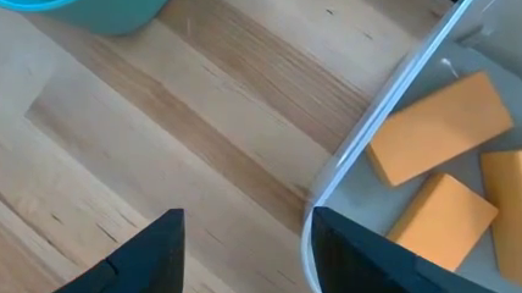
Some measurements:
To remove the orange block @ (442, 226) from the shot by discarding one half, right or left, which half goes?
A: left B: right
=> B
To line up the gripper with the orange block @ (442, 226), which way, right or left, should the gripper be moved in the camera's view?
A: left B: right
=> B
